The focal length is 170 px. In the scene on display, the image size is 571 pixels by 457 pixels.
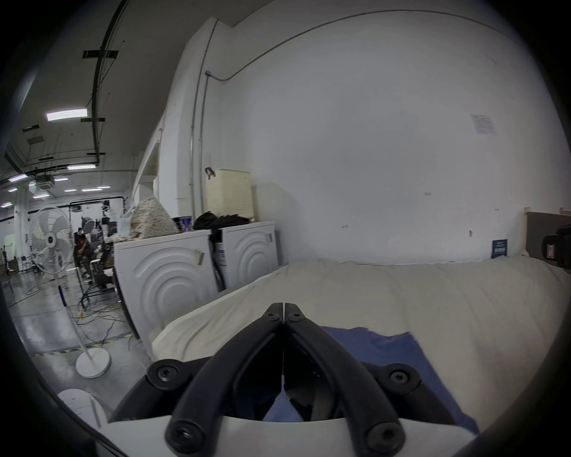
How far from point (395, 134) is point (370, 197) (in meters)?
0.43

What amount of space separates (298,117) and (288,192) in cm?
56.8

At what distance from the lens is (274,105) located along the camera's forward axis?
3.705 ft

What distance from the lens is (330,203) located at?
1.03 metres

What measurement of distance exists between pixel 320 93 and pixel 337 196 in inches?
30.32

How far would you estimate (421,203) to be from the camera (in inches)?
29.42

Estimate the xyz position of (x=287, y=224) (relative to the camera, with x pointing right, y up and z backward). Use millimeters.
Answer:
(13, 37, -1199)

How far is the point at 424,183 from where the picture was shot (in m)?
0.72

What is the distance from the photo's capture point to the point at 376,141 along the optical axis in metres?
0.83

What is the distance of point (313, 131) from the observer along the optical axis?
1014mm

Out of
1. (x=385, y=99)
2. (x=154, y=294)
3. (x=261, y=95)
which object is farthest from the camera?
(x=261, y=95)

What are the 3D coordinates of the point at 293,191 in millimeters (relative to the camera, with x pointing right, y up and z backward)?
(50, 263, -1148)

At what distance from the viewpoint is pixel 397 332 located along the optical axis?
342 millimetres

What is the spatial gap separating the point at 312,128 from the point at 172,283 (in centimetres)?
119.0

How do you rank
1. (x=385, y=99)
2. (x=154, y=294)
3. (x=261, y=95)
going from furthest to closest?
(x=261, y=95)
(x=385, y=99)
(x=154, y=294)

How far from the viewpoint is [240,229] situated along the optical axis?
872 millimetres

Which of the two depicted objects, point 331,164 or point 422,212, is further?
point 331,164

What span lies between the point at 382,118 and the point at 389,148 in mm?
201

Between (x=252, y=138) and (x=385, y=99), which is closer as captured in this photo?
(x=385, y=99)

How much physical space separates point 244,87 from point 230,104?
234 millimetres

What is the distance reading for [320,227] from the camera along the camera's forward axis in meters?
1.08

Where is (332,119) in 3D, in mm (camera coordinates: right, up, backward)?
(307, 720, -937)
